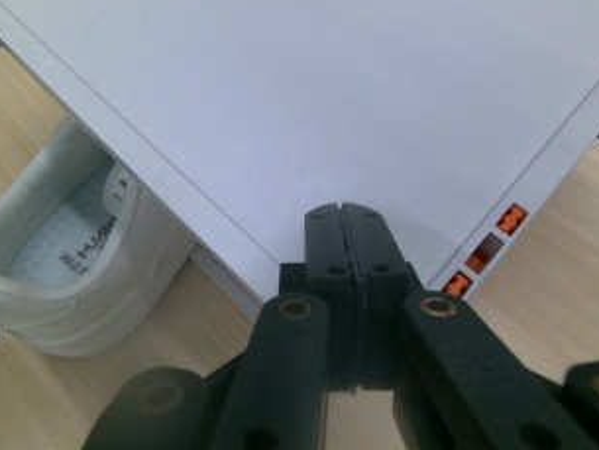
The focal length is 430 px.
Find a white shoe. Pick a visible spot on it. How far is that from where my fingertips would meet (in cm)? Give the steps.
Where the fingertips would meet: at (335, 238), depth: about 11.2 cm
White shoe: at (63, 260), depth: about 24.9 cm
Forward = object depth - fingertip depth = 24.9 - 11.2 = 13.7 cm
Right of the fingertips: about -14.8 cm
Down from the fingertips: about 2.1 cm
Total distance = sqrt(forward^2 + right^2 + down^2) = sqrt(13.7^2 + (-14.8)^2 + 2.1^2) = 20.3 cm
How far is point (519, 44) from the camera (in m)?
0.146
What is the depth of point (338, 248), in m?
0.086
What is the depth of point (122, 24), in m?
0.150
